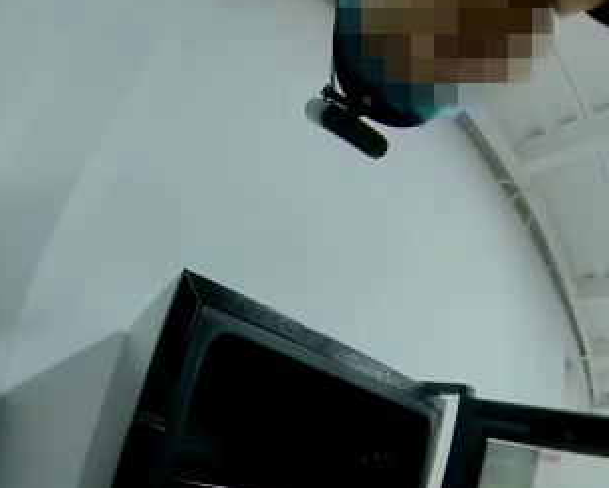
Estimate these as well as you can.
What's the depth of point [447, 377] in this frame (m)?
1.021 m
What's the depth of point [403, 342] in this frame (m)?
0.902 m
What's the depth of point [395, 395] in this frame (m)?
0.325 m
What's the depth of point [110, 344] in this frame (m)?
0.428 m
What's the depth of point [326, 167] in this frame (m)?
0.909 m
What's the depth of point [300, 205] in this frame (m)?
0.798 m
